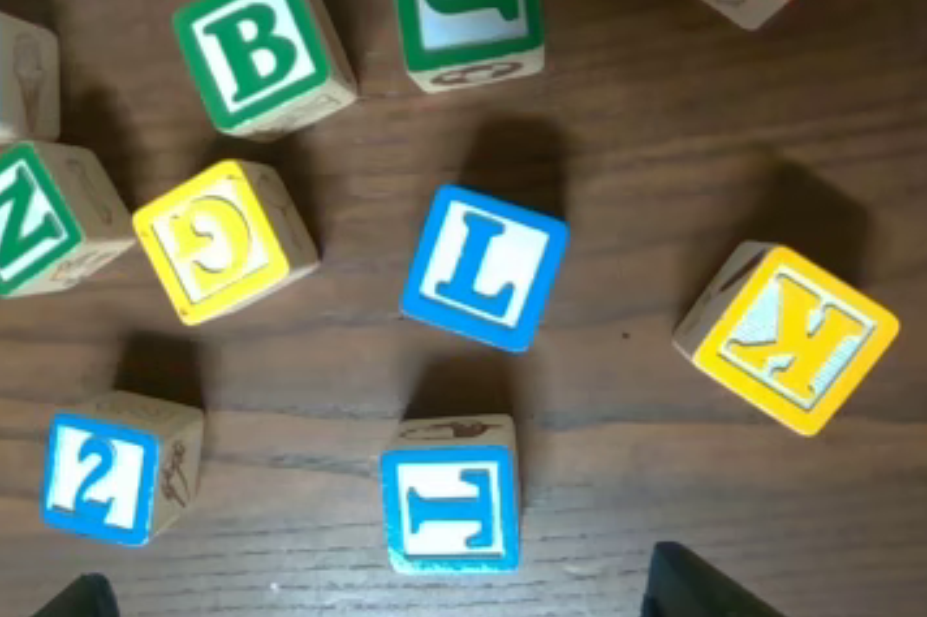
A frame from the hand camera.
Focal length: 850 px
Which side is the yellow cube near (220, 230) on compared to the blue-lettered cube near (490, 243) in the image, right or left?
Left

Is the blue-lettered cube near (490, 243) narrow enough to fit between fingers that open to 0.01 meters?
No

